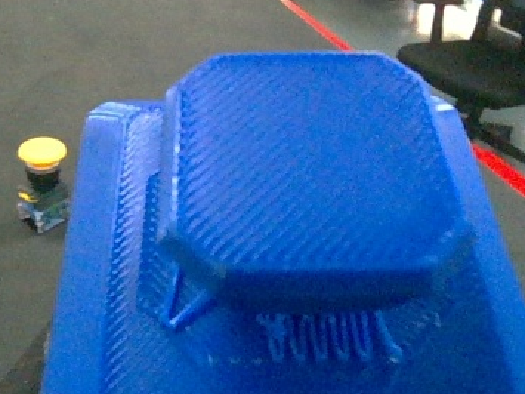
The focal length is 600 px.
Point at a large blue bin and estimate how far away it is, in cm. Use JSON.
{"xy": [292, 314], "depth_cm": 6.2}
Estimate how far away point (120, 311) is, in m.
0.067
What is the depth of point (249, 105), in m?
0.069
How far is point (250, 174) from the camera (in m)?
0.065
